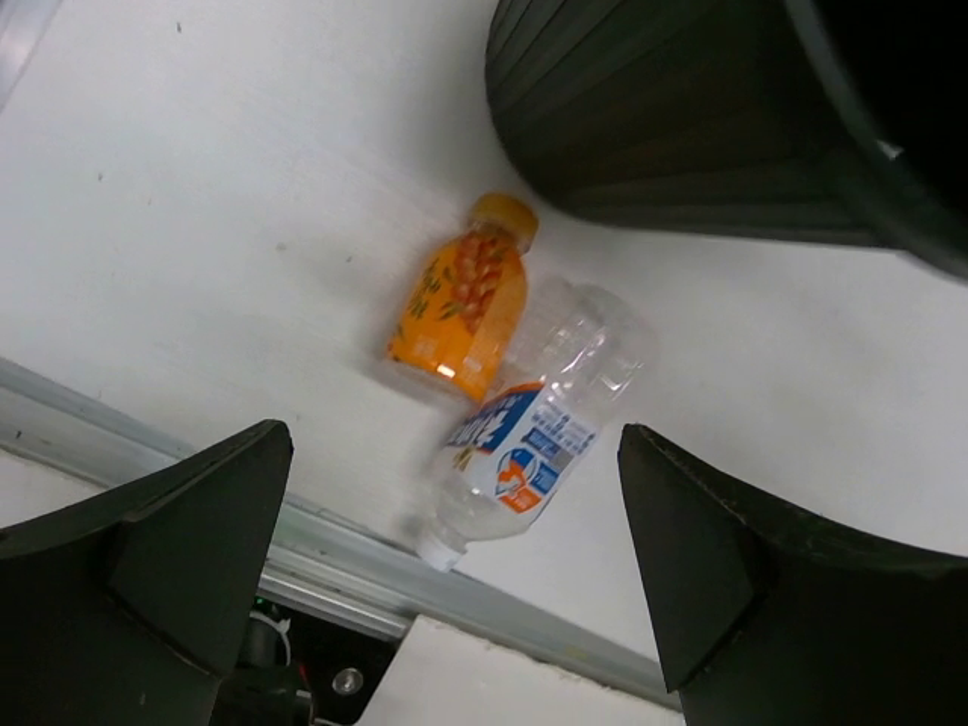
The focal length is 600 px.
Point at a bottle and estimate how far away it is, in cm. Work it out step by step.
Pixel: (465, 306)
Endpoints: (426, 268), (521, 311)
Size in the image = √((521 - 426)² + (311 - 268)²) = 104 px
Physical size ≈ 5.8 cm
Depth = focal length × physical size / size in the image = 600 × 5.8 / 104 = 33.5 cm
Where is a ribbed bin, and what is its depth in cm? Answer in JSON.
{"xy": [714, 117], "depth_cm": 16.9}
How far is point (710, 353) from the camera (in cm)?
42.7
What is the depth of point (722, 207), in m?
0.205
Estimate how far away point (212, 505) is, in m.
0.108
